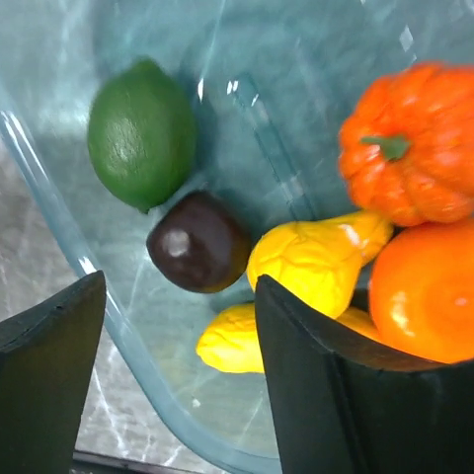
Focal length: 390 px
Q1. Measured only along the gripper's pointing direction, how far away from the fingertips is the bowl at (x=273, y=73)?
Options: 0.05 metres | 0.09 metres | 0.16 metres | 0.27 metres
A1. 0.16 metres

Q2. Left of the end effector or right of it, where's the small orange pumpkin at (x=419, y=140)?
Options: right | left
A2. right

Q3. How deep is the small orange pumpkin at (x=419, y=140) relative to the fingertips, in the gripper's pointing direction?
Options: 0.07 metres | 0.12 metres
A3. 0.07 metres

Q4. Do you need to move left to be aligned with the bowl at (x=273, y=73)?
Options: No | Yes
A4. No

